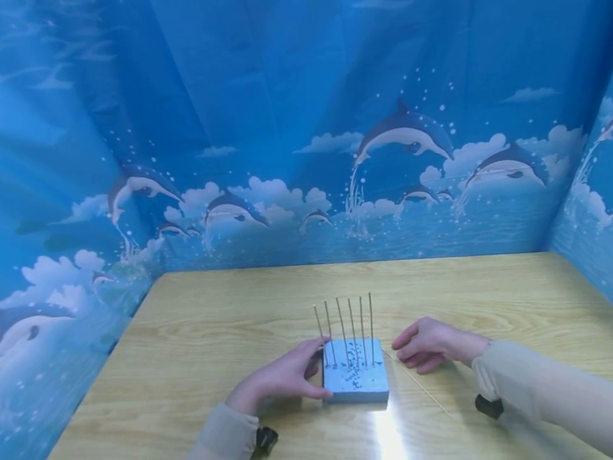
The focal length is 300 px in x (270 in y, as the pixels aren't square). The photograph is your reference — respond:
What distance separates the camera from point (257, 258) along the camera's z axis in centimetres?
76.6

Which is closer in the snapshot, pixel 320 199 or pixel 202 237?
pixel 320 199

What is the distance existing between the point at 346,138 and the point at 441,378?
49.8cm

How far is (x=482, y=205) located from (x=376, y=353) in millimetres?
424

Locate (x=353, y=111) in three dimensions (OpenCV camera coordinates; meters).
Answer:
(0.084, -0.237, 0.545)

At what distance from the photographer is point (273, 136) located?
0.58 metres

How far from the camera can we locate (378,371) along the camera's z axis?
488 mm

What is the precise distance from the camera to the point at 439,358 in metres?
0.52

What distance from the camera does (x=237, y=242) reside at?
72.9cm

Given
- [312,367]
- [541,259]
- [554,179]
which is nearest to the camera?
[312,367]

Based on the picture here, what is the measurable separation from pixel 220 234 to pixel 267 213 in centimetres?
13.8

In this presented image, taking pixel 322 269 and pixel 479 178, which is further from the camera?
pixel 322 269

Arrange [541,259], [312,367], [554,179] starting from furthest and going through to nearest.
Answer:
[541,259], [554,179], [312,367]

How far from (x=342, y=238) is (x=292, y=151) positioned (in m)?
0.26

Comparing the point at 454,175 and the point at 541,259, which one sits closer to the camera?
the point at 454,175

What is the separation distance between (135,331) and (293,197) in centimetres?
46.9

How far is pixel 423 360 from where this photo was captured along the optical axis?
0.52 meters

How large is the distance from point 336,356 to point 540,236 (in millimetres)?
592

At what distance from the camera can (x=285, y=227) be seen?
2.308 ft

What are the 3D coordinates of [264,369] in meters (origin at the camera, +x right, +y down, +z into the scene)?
(-0.065, 0.238, 0.466)

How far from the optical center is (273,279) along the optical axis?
75.2 centimetres

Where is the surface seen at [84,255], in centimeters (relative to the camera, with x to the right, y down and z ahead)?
(-43.2, 5.5, 58.9)

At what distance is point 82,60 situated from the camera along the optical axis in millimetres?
511
